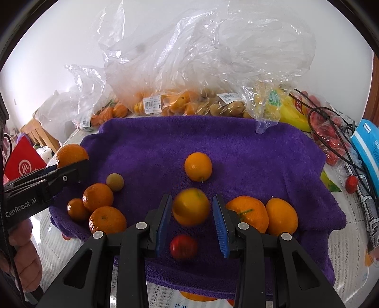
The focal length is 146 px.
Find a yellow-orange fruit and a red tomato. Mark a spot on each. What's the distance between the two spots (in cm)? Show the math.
Yellow-orange fruit: at (191, 210), depth ≈ 11.5 cm
Red tomato: at (184, 246), depth ≈ 10.6 cm
Difference across the image ≈ 3.1 cm
Depth difference = 11.5 − 10.6 = 0.9 cm
Total distance = √(difference across the image² + depth difference²) = √(3.1² + 0.9²) = 3.2 cm
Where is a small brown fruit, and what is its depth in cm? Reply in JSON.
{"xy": [115, 182], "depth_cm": 16.6}
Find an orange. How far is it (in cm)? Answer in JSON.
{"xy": [282, 217], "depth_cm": 10.2}
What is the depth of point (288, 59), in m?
0.115
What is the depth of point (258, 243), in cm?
6.1
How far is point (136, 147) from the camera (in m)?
0.235
